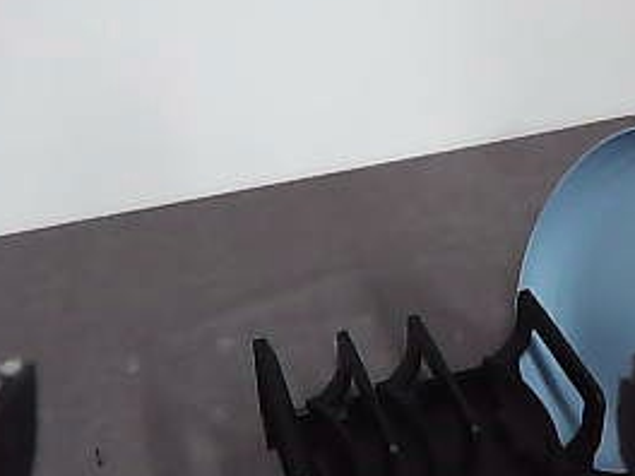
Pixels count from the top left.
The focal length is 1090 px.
**How much distance separates the camera from the surface at (x=280, y=441)? (in inches)**
24.0 in

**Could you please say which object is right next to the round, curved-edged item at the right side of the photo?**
The black slotted rack is right next to it.

**Which is the far one, the rack at pixel (x=446, y=441) or the surface at (x=116, y=39)?**
the surface at (x=116, y=39)

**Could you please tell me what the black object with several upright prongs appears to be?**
It appears to be a rack, such as a dish rack.

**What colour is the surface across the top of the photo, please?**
It is white.

